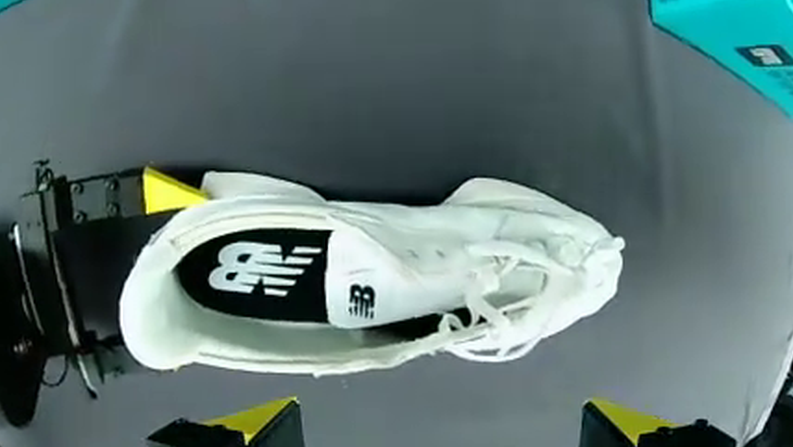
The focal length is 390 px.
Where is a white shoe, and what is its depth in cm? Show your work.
Location: (269, 279)
Edge pixels: (370, 367), (373, 204)
Apparent size = √((373 − 370)² + (367 − 204)²) = 163 px
Real size ≈ 7.3 cm
Distance = focal length × real size / apparent size = 390 × 7.3 / 163 = 17.5 cm
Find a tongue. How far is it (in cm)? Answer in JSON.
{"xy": [375, 288], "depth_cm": 16.8}
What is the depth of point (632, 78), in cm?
27.2
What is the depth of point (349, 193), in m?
0.23
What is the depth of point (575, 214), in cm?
23.6
